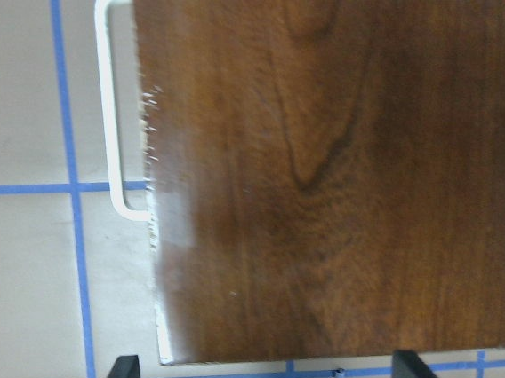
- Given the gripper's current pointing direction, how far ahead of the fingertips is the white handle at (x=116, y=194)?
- 160 mm
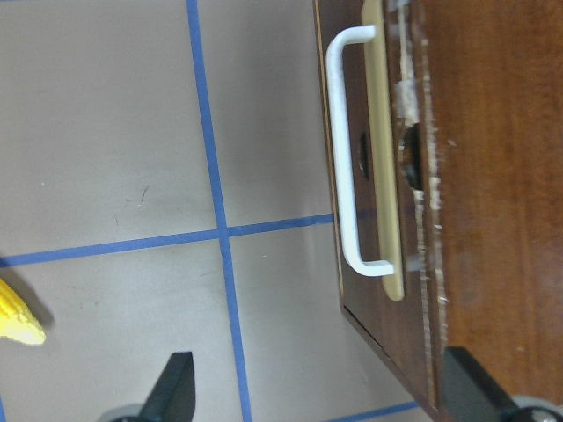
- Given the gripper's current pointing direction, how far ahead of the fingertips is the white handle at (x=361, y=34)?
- 125 mm
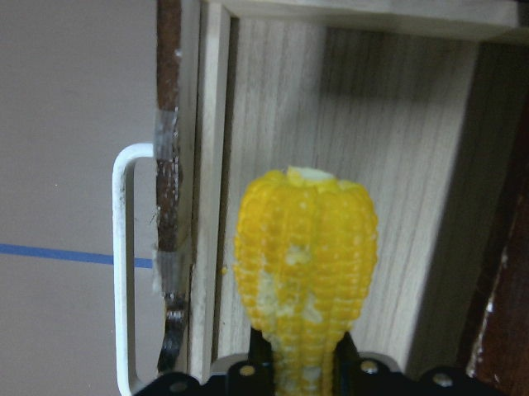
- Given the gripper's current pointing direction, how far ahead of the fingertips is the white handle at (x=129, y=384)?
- 77 mm
